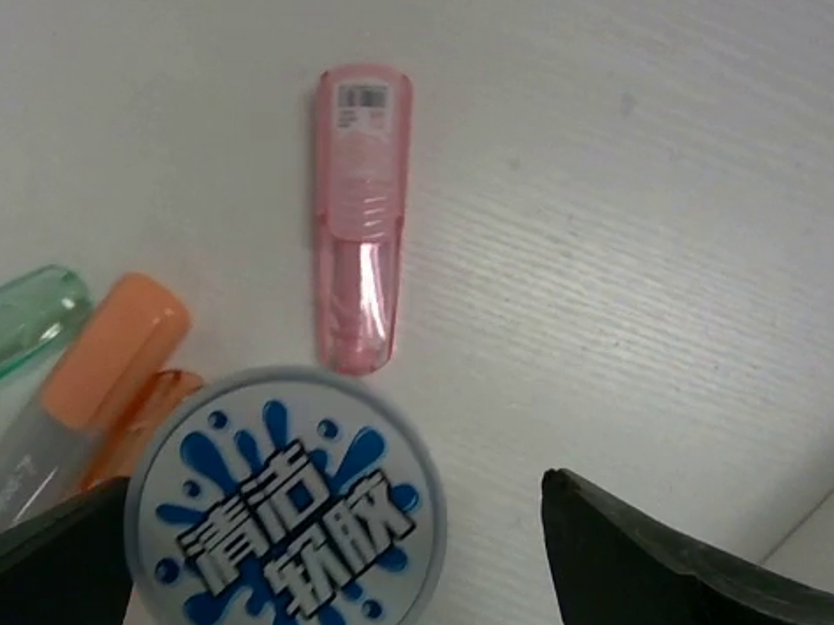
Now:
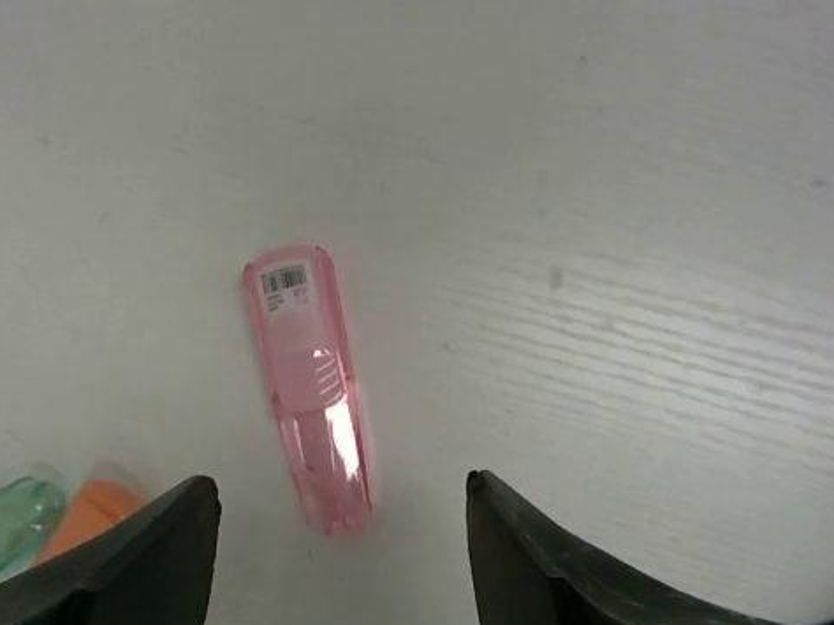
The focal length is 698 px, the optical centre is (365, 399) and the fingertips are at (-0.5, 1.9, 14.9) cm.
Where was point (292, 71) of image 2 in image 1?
out of view
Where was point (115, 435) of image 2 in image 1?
[148, 232]
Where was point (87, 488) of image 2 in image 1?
[124, 284]
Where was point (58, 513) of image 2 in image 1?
[89, 310]
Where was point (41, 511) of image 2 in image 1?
[69, 305]
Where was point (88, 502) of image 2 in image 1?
[129, 295]
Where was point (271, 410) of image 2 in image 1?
[312, 227]
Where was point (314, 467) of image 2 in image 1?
[342, 299]
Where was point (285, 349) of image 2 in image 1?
[346, 171]
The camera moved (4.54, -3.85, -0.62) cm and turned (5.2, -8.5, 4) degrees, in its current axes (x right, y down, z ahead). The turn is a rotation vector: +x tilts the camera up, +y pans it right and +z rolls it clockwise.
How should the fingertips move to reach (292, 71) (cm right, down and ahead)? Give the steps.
Match in image 1: out of view, so can't triangulate
Depth ≈ 21.8 cm
Right of the camera = (x - centre x) * depth / focal length = (292 - 365) * 21.8 / 698 = -2.3 cm
Down from the camera = (y - centre y) * depth / focal length = (71 - 399) * 21.8 / 698 = -10.2 cm
Offset = (right, down, depth) - fingertips = (-2.3, -10.2, 21.8) - (-0.5, 1.9, 14.9) = (-1.8, -12.1, 6.9) cm
Would the fingertips close on that exact spot? no
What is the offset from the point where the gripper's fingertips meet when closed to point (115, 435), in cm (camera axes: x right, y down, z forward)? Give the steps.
Match in image 1: (148, 232)
Lens distortion: small
Corrected for the turn = (148, 232) rotated by (-5.2, 8.5, -4) degrees = (252, 313)
Disparity in x = 252 - 115 = 137 px
Pixels from centre = 252 - 365 = -113 px
Depth = (focal length * move right - pixels from centre * move ahead) / disparity = (698 * 4.54 - (-113) * (-0.62)) / 137 = (3168.92 - 70.06) / 137 = 3098.86 / 137 = 22.6 cm
Right of the camera = (x - centre x) * depth / focal length = (115 - 365) * 22.6 / 698 = -8.1 cm
Down from the camera = (y - centre y) * depth / focal length = (435 - 399) * 22.6 / 698 = 1.2 cm
Offset = (right, down, depth) - fingertips = (-8.1, 1.2, 22.6) - (-0.5, 1.9, 14.9) = (-7.6, -0.7, 7.7) cm
Would the fingertips close on that exact spot? no
